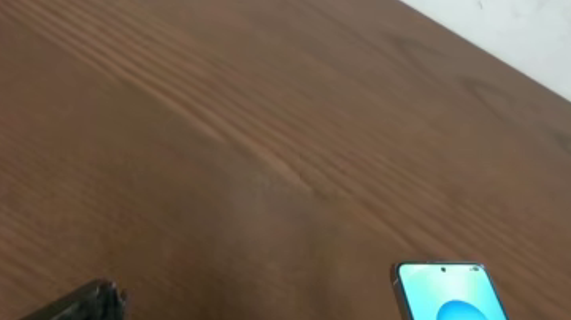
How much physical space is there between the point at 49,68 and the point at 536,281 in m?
0.344

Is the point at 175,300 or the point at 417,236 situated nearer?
the point at 175,300

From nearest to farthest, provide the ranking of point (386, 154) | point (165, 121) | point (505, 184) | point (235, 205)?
point (235, 205), point (165, 121), point (386, 154), point (505, 184)

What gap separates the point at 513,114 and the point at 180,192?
1.179ft

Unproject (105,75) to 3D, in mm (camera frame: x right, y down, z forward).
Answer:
(-110, -53, 334)

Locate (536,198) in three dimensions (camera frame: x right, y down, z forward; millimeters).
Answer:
(212, 33, 414)

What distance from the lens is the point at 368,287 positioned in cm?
29.3

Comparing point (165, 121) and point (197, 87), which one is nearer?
point (165, 121)

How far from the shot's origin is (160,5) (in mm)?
406

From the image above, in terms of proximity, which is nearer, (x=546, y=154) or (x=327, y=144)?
(x=327, y=144)

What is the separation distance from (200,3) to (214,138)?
0.152 metres

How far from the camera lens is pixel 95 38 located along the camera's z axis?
35.4 cm

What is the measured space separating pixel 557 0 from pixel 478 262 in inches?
13.71

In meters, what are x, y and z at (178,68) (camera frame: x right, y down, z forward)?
(-0.072, -0.063, 0.362)

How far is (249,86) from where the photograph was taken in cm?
37.8

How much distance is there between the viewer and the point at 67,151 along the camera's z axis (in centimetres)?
28.6

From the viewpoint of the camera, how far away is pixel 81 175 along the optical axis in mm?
279

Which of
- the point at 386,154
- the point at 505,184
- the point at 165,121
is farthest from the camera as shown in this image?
the point at 505,184

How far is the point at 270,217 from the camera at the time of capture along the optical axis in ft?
0.995

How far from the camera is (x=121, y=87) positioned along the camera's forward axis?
331 mm

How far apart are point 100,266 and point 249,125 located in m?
0.136

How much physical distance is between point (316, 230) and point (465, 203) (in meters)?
0.135

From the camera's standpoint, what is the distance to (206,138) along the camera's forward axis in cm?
32.7
